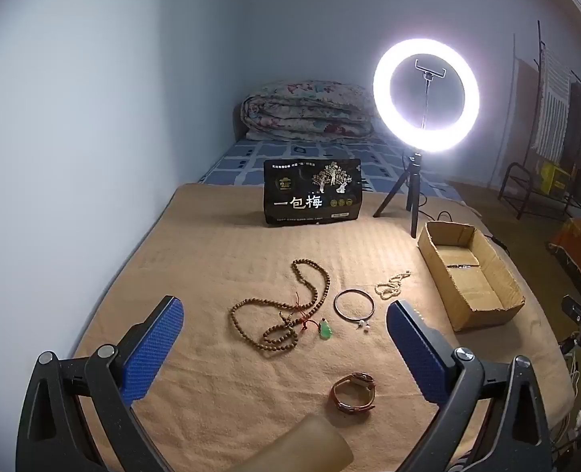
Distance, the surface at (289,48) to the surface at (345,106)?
67.0 cm
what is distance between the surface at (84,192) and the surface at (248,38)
143.7 cm
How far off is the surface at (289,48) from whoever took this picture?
128.9 cm
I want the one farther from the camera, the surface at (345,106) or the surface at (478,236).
The surface at (345,106)
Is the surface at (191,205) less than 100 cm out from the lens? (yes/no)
Yes
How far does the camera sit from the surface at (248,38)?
116.7 cm
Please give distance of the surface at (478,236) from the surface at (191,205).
75.5 cm
